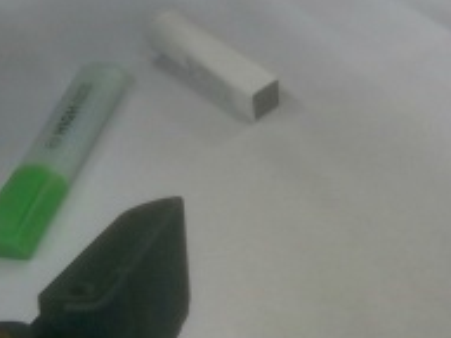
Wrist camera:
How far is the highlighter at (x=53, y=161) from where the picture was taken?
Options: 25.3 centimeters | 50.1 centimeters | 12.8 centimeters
25.3 centimeters
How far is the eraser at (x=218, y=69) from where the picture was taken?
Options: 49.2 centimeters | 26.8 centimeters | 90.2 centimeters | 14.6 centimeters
26.8 centimeters
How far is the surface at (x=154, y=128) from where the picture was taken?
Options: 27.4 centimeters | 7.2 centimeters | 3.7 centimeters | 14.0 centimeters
27.4 centimeters
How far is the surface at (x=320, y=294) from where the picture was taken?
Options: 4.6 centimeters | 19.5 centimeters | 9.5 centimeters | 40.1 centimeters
19.5 centimeters
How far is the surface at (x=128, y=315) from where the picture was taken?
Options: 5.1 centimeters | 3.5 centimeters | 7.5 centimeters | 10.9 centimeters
7.5 centimeters
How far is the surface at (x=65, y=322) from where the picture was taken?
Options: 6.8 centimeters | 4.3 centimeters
6.8 centimeters
